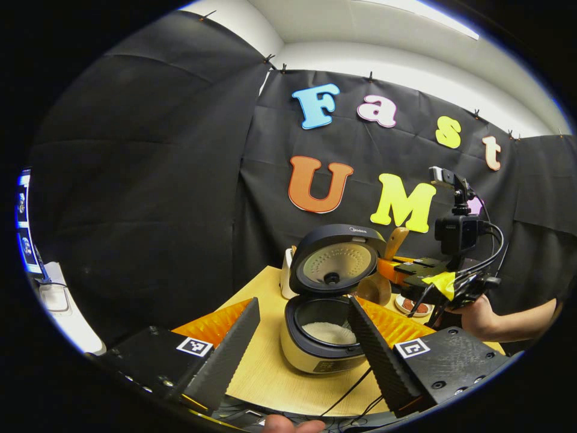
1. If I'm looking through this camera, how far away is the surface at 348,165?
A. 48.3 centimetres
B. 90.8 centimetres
B.
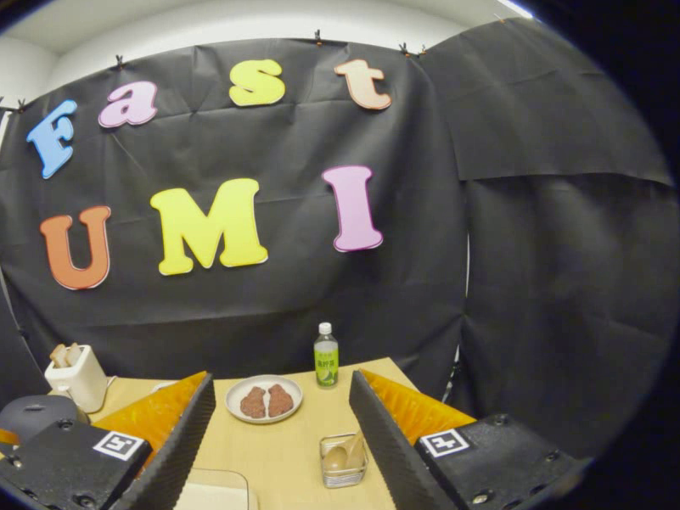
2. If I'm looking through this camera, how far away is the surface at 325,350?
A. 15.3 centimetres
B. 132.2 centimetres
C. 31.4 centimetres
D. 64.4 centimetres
D.
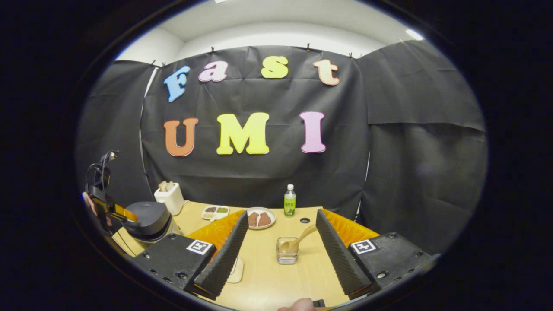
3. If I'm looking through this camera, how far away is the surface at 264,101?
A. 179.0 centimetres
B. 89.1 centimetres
B.
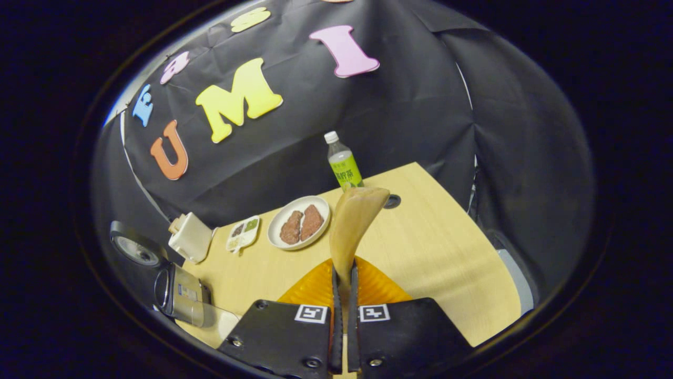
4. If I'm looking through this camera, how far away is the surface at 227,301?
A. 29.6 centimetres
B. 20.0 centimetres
A.
